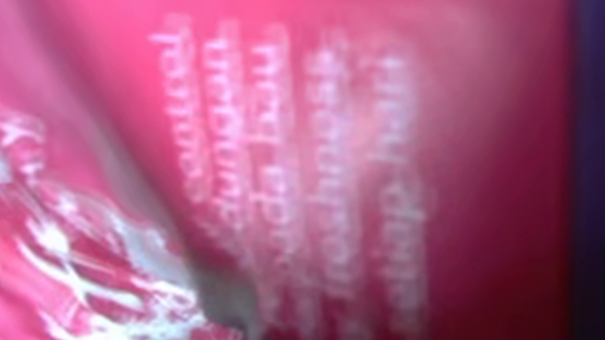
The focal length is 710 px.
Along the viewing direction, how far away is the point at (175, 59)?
6.7 cm.
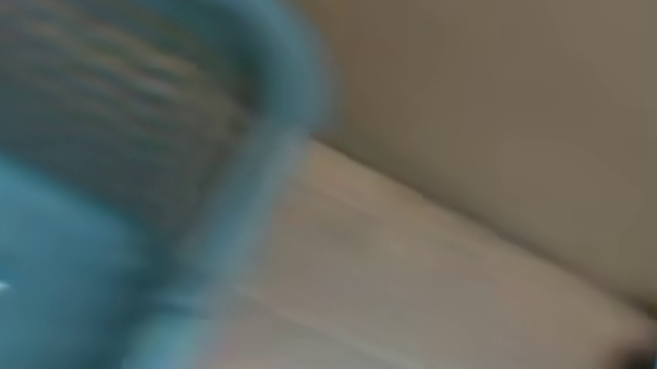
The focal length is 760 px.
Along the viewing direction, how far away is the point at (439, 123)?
63.8 cm.
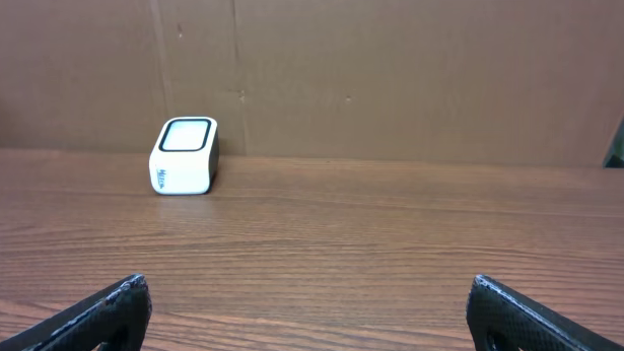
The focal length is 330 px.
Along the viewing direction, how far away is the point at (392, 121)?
60.0 cm.
